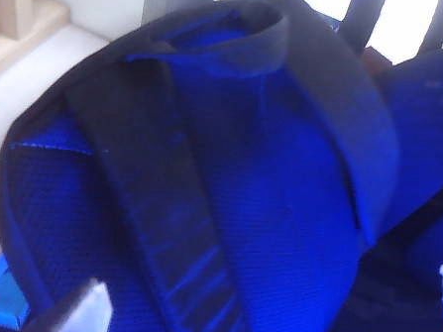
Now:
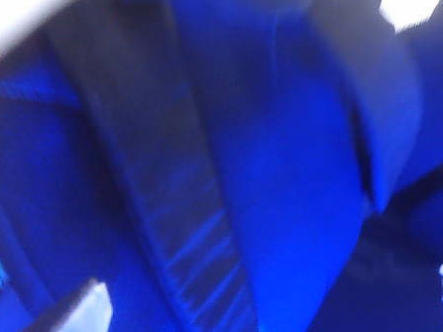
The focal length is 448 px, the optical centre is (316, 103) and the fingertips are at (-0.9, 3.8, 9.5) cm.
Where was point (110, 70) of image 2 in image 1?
[117, 123]
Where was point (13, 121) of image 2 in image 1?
[34, 167]
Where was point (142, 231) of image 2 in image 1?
[145, 264]
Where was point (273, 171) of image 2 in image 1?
[267, 208]
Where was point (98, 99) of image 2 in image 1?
[107, 149]
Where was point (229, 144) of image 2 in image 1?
[224, 184]
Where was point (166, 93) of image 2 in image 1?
[165, 141]
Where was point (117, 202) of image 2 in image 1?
[123, 239]
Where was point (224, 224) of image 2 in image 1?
[221, 257]
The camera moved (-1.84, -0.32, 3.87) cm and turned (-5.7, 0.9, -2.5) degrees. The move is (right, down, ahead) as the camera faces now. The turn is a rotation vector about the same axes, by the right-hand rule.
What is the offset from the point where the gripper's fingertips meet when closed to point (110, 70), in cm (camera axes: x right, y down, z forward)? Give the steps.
In image 1: (117, 123)
Lens distortion: small
Without the rotation = (117, 123) rotated by (5.7, -0.9, 2.5) degrees = (108, 69)
Disparity in x = 108 - 110 = -2 px, too small to triangulate
Depth by eye: about 21.4 cm
Right of the camera = (x - centre x) * depth / focal length = (110 - 316) * 21.4 / 448 = -9.8 cm
Down from the camera = (y - centre y) * depth / focal length = (70 - 103) * 21.4 / 448 = -1.6 cm
From the fingertips = (right, down, depth) - fingertips = (-9.8, -1.6, 21.4) - (-0.9, 3.8, 9.5) = (-8.9, -5.4, 11.9) cm
Would the fingertips close on that exact spot? no
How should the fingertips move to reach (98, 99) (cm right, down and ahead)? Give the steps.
In image 1: (107, 149)
Lens distortion: small
Without the rotation = (107, 149) rotated by (5.7, -0.9, 2.5) degrees = (98, 95)
Disparity in y = 95 - 99 = -4 px, too small to triangulate
Depth by eye: about 20.9 cm
Right of the camera = (x - centre x) * depth / focal length = (98 - 316) * 20.9 / 448 = -10.2 cm
Down from the camera = (y - centre y) * depth / focal length = (99 - 103) * 20.9 / 448 = -0.2 cm
From the fingertips = (right, down, depth) - fingertips = (-10.2, -0.2, 20.9) - (-0.9, 3.8, 9.5) = (-9.3, -4.0, 11.4) cm
Would the fingertips close on that exact spot? no
